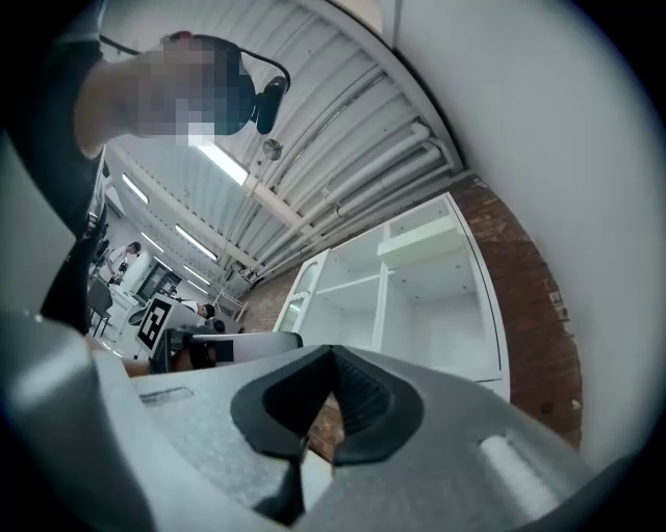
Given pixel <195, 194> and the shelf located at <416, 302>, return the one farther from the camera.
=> pixel <195, 194>
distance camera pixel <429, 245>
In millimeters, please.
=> 412mm, roughly.
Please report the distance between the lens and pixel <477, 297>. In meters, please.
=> The camera is 0.457m from pixel <477, 297>.
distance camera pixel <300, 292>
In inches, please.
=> Estimated at 38.0in.
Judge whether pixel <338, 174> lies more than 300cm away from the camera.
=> No
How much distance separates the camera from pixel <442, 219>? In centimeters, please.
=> It's 38.7cm away.
